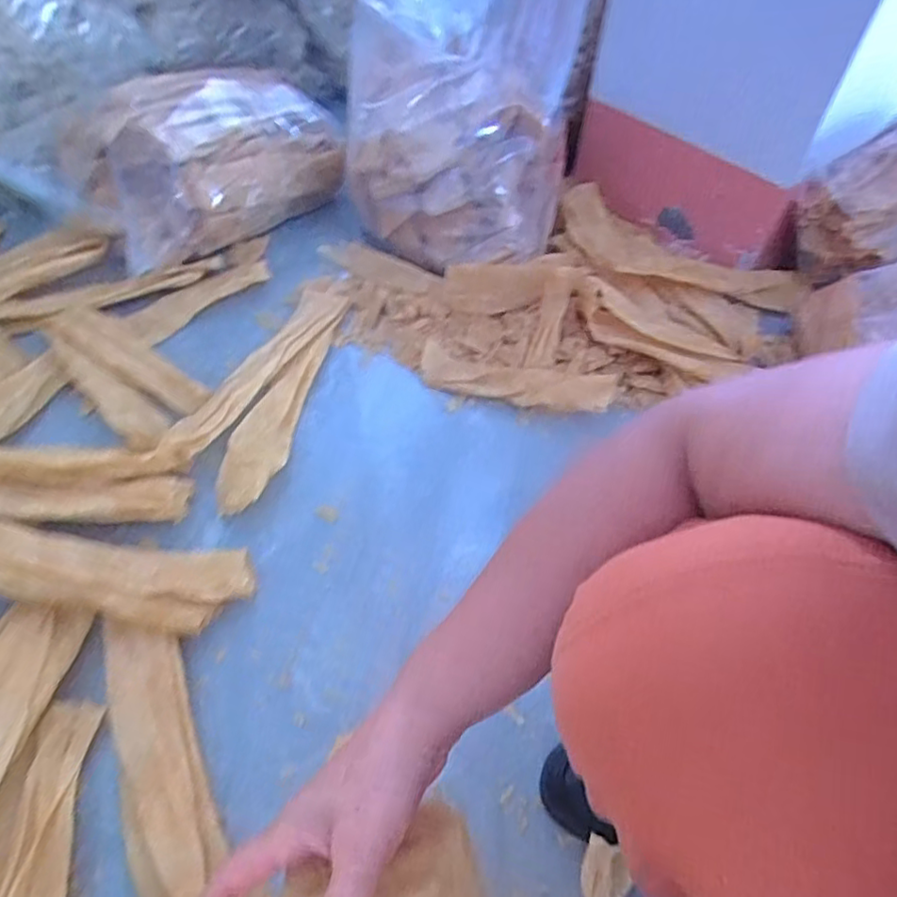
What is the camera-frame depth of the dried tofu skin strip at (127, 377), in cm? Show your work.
Edge pixels: (46, 321), (171, 423)
True size parallel to the image plane ≈ 22.6 cm
Apparent size = sqrt((171 - 46)^2 + (423 - 321)^2) = 161 px
Focal length ≈ 600 px
Distance = focal length * true size / apparent size = 600 * 22.6 / 161 = 84.2 cm
